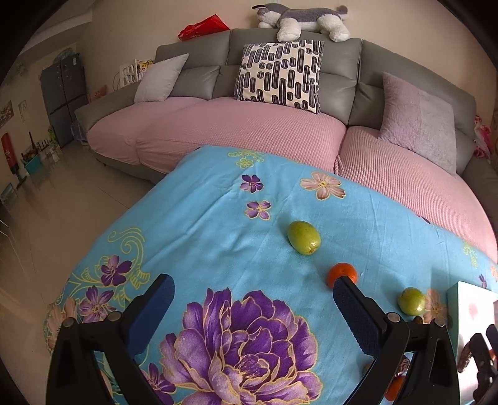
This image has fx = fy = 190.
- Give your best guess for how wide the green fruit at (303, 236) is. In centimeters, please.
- About 5.0 cm.
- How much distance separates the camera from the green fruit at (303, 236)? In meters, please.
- About 0.242 m.
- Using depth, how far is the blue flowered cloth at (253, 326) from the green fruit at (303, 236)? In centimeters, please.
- About 12.8 cm.
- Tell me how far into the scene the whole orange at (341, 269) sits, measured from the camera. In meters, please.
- About 0.210 m.
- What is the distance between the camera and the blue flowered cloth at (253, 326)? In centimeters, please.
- About 18.4 cm.
